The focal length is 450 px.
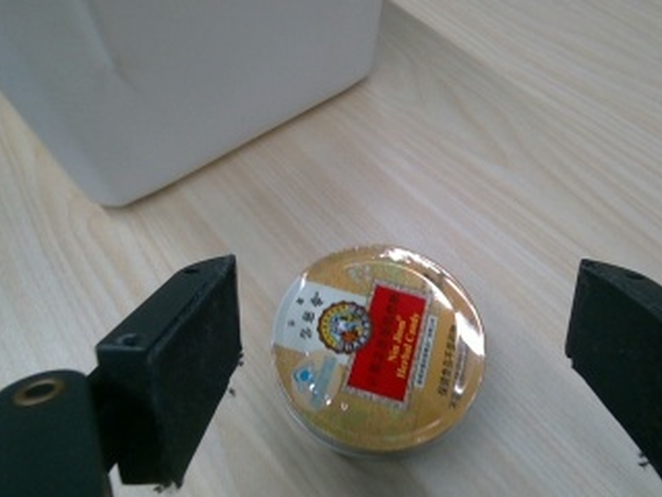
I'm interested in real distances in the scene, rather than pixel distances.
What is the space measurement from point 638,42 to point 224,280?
319 millimetres

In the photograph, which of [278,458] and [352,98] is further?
[352,98]

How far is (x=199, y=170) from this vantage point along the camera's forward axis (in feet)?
0.702

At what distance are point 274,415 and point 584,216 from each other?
163mm

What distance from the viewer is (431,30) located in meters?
0.277

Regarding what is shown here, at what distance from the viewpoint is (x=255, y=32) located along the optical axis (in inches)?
6.71

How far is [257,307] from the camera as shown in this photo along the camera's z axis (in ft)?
0.585

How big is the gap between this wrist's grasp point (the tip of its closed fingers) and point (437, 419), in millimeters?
51

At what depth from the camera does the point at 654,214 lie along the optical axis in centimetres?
20.5

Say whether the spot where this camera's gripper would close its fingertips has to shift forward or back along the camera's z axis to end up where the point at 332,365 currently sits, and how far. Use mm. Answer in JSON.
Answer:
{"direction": "forward", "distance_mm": 29}

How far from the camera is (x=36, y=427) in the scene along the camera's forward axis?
57 mm

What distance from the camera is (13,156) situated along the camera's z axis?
0.216m

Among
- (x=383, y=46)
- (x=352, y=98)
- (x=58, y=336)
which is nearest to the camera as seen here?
(x=58, y=336)

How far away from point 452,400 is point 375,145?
0.133 meters

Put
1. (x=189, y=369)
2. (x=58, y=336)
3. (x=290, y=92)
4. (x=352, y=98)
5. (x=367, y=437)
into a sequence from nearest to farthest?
(x=189, y=369) < (x=367, y=437) < (x=58, y=336) < (x=290, y=92) < (x=352, y=98)

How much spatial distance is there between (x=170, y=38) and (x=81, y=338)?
11.1cm

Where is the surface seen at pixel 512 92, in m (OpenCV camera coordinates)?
(0.103, -0.089, 0.248)

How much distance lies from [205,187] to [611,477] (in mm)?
195

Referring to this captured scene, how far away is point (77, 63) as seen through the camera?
137 millimetres

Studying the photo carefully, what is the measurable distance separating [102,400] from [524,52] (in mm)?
288

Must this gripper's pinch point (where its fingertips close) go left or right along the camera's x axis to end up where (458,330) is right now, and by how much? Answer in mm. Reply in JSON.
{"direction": "right", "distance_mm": 26}

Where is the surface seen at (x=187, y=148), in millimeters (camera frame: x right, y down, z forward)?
(-60, -42, 193)

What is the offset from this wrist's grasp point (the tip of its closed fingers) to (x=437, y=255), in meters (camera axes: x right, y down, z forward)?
(0.030, -0.003, 0.080)

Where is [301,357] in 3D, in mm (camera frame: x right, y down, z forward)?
(-9, 34, 142)

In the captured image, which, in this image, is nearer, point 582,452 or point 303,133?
point 582,452

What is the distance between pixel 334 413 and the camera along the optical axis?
13.3 cm

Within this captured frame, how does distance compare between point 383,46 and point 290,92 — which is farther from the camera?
point 383,46
